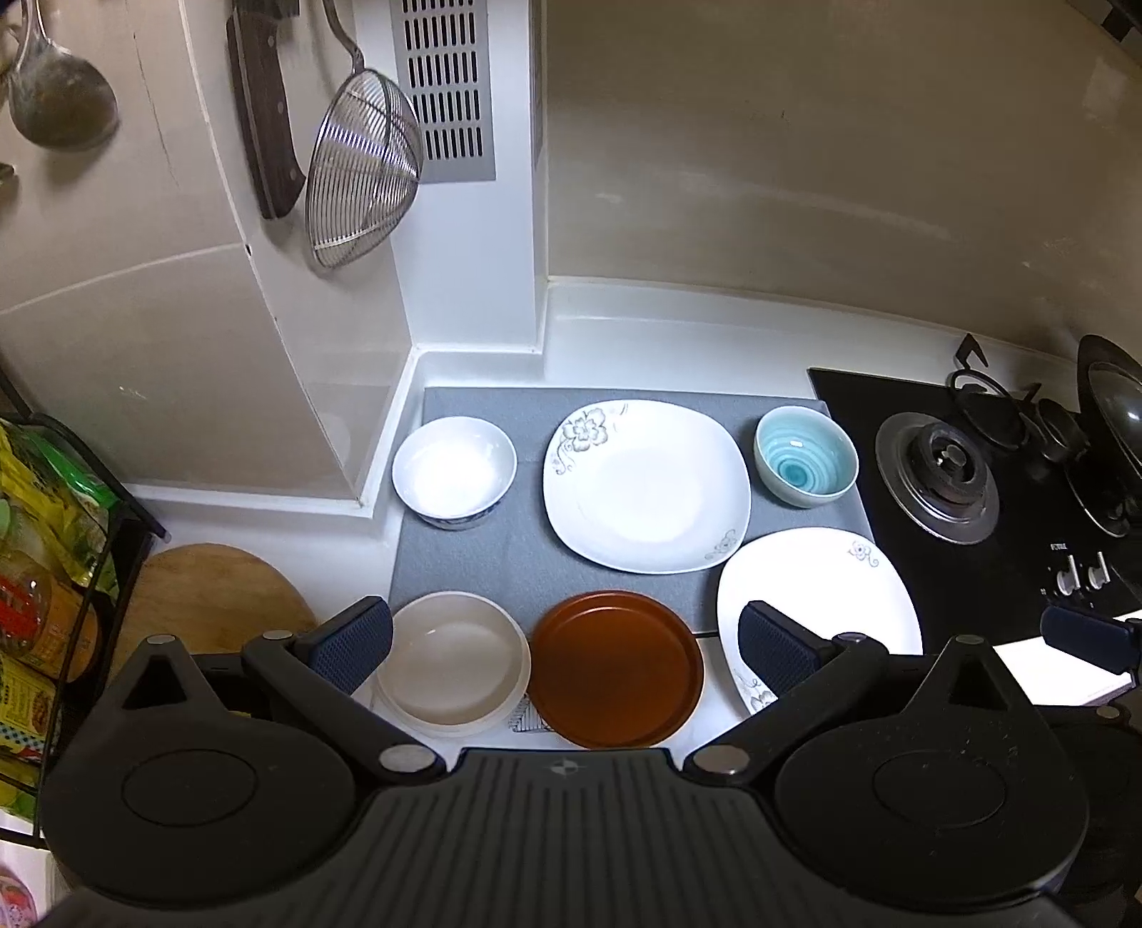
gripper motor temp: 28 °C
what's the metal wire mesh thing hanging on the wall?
It's a strainer.
In the real world, how wide is the white bowl seen at (454, 472)? Use millimetres.
I'd say 117 millimetres.
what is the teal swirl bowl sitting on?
the grey mat
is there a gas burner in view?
Yes, there's a gas burner on the right.
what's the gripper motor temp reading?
28 °C
